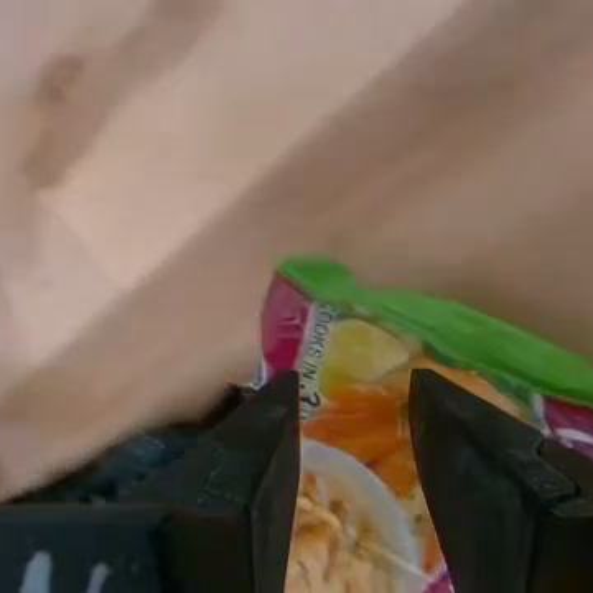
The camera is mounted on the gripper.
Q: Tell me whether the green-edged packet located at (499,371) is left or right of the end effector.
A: right
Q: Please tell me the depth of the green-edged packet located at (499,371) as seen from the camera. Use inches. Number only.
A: 4.7
